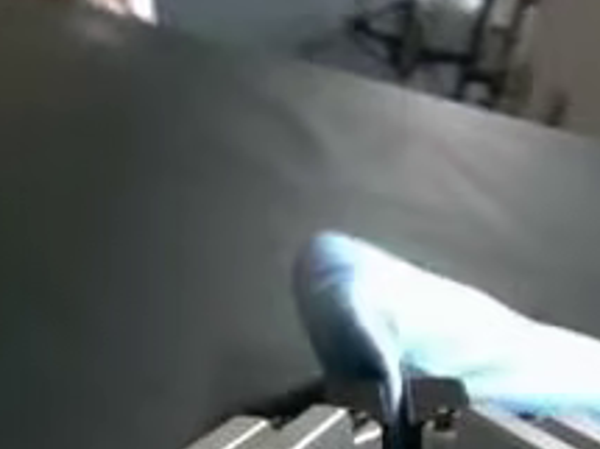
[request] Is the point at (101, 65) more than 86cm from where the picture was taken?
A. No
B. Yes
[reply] A
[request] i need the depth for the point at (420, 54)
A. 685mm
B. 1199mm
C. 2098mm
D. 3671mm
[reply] D
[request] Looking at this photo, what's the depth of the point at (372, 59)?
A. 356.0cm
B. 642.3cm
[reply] A
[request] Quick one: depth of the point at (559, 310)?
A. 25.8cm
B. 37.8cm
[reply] B
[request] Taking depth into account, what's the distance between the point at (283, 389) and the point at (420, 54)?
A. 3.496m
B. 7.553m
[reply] A
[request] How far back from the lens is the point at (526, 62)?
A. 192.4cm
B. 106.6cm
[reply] A
